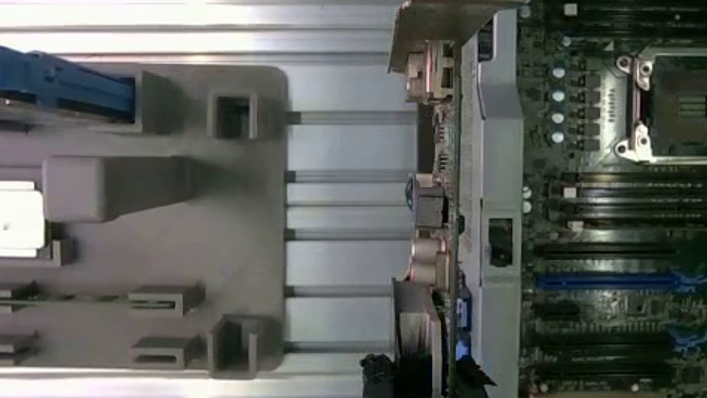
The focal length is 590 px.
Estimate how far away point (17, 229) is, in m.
0.377
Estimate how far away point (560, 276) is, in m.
0.389
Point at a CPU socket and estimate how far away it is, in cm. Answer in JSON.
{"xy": [691, 94], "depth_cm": 38.0}
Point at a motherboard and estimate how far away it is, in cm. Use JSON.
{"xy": [698, 183], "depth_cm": 38.6}
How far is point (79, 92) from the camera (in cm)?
29.6
